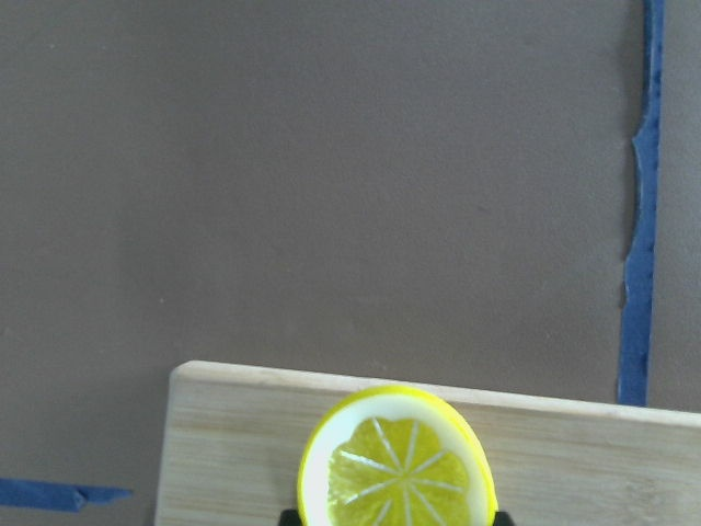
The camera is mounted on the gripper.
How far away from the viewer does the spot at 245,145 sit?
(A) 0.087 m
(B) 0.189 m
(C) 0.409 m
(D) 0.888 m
B
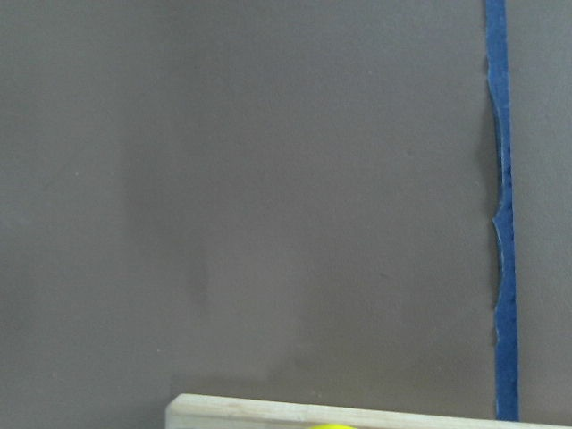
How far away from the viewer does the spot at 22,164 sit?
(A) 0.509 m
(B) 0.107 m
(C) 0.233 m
C
